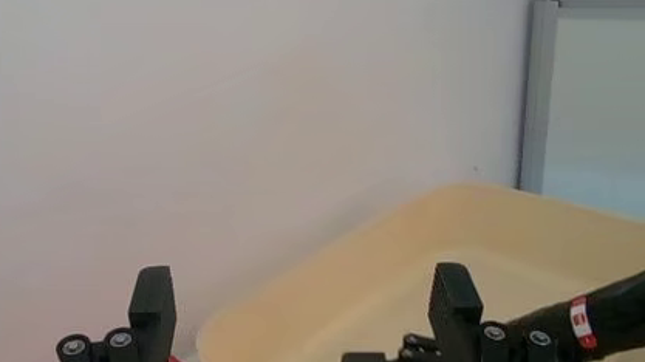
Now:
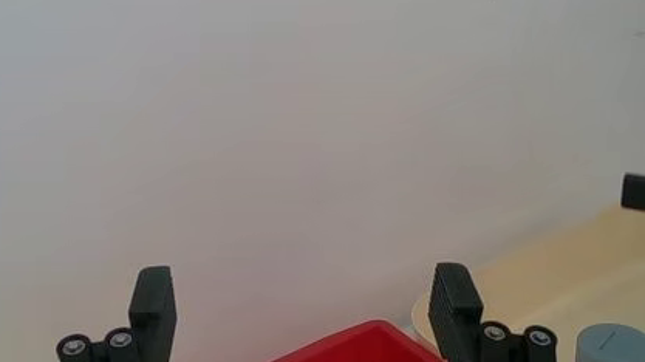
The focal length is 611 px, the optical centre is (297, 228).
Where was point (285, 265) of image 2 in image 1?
[30, 284]
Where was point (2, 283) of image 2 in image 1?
out of view
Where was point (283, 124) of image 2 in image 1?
[11, 98]
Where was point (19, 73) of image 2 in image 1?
out of view
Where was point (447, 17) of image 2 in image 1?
out of view
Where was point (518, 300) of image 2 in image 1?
[324, 300]
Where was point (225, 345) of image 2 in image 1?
out of view
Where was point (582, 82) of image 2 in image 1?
[379, 58]
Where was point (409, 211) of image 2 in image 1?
[193, 205]
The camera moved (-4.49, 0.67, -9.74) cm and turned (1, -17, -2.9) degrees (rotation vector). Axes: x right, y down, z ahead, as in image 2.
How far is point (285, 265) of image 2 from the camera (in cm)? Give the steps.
In image 1: (30, 284)
Lens distortion: small
With the camera's turn undone = (30, 284) rotated by (-1, 17, 2.9) degrees = (223, 282)
Shift in x = 223 - 285 = -62 px
Pixels from centre = 223 - 297 = -74 px
Depth = (focal length * move right - pixels from centre * move ahead) / shift = (611 * (-4.49) - (-74) * (-9.74)) / (-62) = (-2743.39 - 720.76) / (-62) = -3464.15 / (-62) = 55.9 cm
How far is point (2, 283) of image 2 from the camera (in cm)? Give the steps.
In image 1: out of view, so can't triangulate
Depth by eye ~ 44.3 cm
